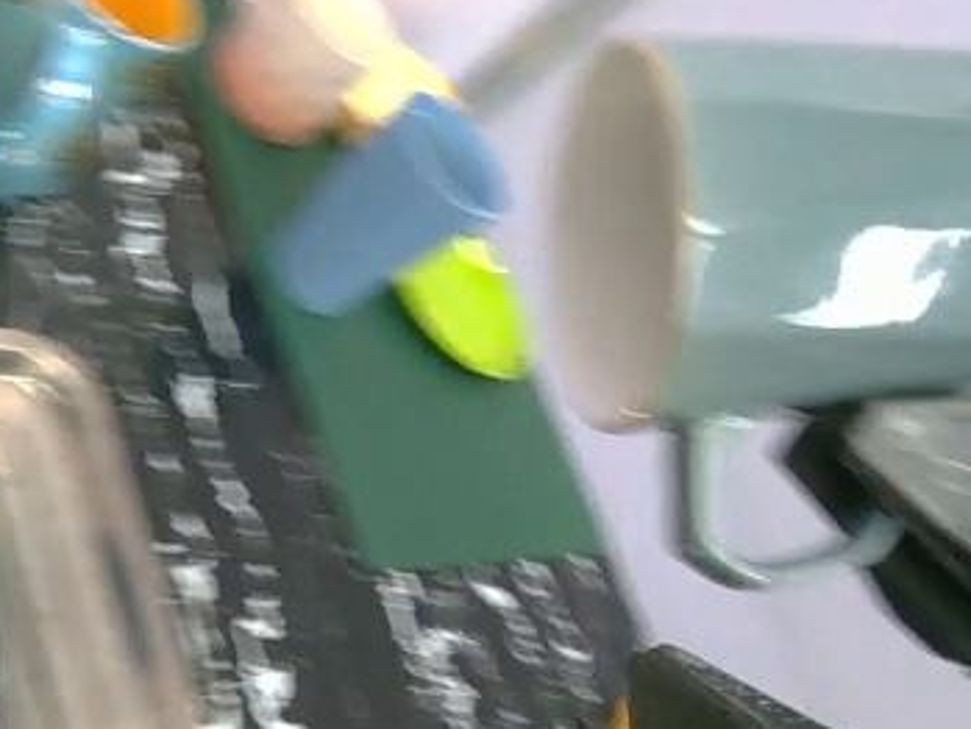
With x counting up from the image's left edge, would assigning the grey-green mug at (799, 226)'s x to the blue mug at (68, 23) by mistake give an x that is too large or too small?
too large

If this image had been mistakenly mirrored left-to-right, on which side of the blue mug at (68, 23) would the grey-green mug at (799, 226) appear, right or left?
left

